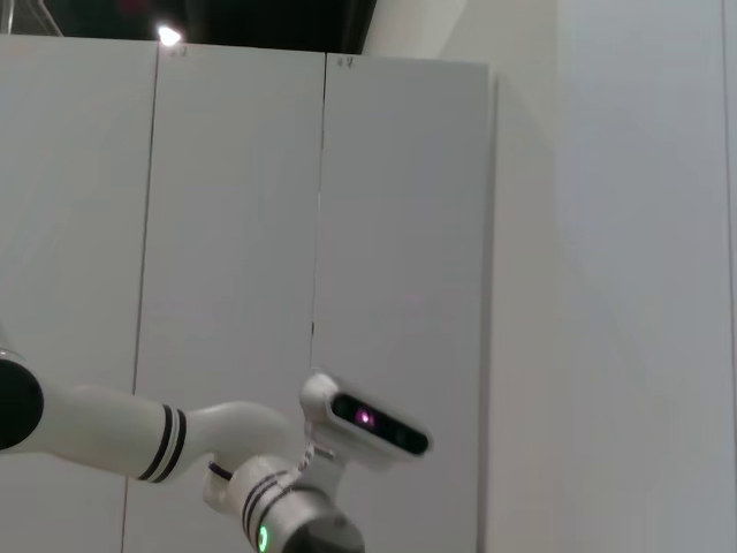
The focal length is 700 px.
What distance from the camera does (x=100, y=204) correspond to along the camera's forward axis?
1.362 m

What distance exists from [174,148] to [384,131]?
0.418 metres

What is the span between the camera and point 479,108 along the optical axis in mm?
1432

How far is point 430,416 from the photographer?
1381 millimetres

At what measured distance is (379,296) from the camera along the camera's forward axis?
1397 mm

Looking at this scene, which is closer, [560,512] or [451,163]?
[560,512]

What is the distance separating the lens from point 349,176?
55.58 inches

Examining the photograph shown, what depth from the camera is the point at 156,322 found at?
136.5 cm

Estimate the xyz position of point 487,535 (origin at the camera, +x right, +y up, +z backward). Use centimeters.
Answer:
(21.2, -48.6, -133.1)

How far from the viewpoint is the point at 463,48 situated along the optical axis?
5.356ft

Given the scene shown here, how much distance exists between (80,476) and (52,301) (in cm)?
34.5

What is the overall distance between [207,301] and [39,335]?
1.053 ft

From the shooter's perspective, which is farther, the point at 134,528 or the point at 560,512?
the point at 134,528

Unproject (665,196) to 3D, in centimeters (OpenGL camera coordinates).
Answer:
(30.9, 8.8, -75.0)

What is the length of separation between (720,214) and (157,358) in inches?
41.24

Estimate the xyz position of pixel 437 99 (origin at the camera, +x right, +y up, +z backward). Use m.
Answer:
(0.126, 0.368, -1.433)

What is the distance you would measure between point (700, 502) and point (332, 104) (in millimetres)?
1020

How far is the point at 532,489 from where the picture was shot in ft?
3.666

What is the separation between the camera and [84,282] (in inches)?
53.42

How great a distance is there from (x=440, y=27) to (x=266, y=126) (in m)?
0.690
